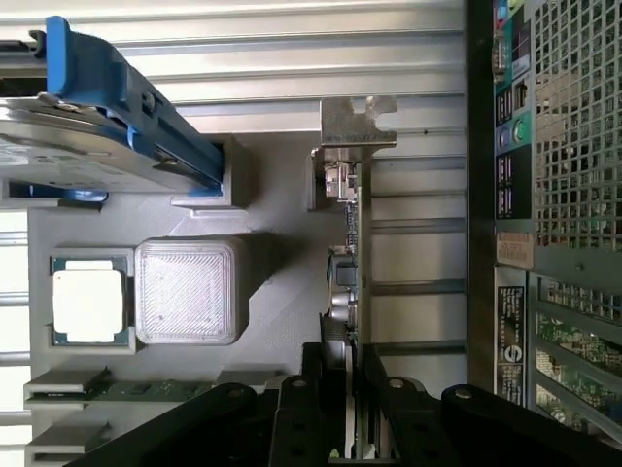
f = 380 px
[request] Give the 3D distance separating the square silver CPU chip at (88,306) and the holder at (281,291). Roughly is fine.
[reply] About 11 centimetres.
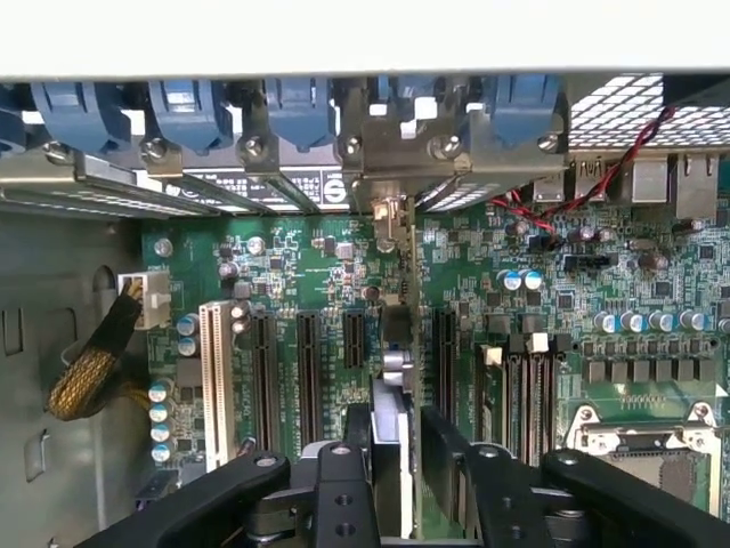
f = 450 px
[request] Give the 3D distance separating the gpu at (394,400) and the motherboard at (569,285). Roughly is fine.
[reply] About 11 centimetres.
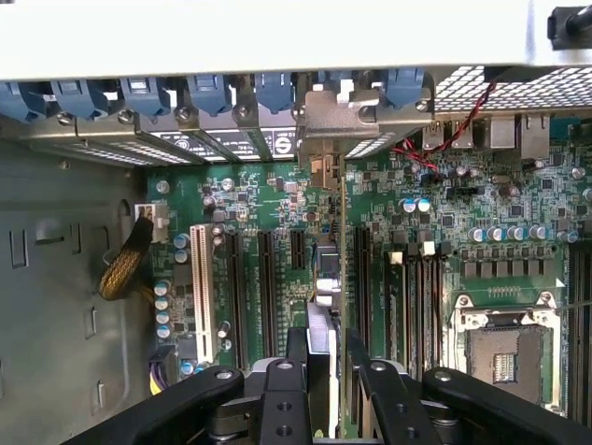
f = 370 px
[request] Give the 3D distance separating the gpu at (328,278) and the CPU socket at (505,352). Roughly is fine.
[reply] About 17 centimetres.
